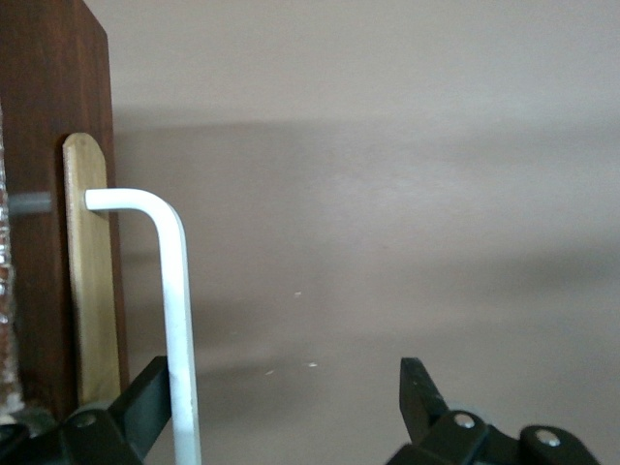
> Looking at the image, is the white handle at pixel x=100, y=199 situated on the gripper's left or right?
left
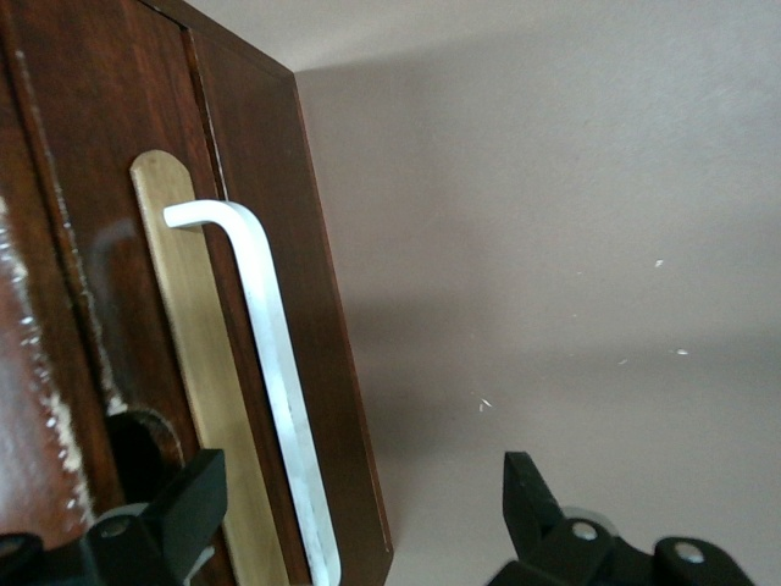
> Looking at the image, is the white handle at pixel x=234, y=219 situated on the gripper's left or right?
left
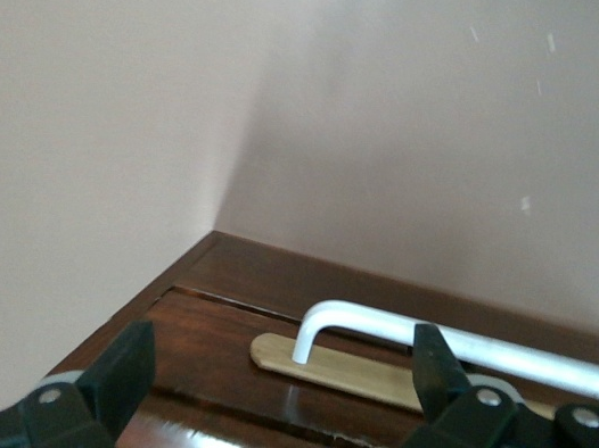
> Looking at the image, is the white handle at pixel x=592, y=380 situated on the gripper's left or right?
right
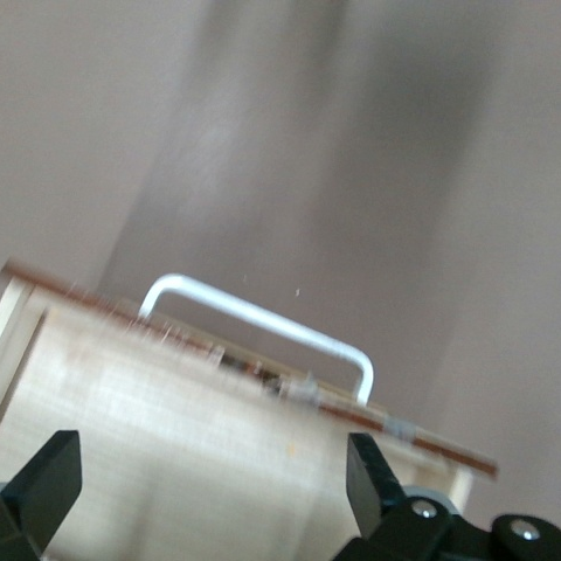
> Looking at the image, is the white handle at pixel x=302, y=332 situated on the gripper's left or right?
right
